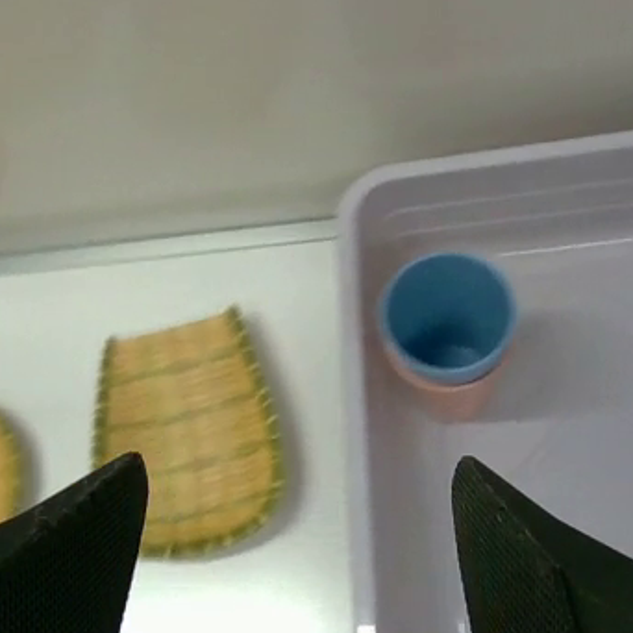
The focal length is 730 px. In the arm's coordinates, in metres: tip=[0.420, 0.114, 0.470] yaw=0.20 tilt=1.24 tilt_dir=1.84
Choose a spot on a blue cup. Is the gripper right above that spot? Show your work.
Blue cup: at (446, 306)
Where the gripper would land: (433, 601)
Gap right in the picture ≈ 0.026 m
Gap up in the picture ≈ 0.194 m
Picture right, in the arm's axes = (cos(yaw), sin(yaw)) = (cos(0.20), sin(0.20)) = (0.980, 0.199)
Picture up, in the arm's axes = (-sin(yaw), cos(yaw)) = (-0.199, 0.980)
Move = gap right * picture right + gap up * picture up = 0.026 * (0.980, 0.199) + 0.194 * (-0.199, 0.980) = (-0.013, 0.195) m
Target = tip + move = (0.420, 0.114) + (-0.013, 0.195) = (0.407, 0.309) m
Length of the move = sqrt((-0.013)^2 + 0.195^2) = 0.195 m
Lined up (within 0.02 m)? 0.195 >= 0.02, so no
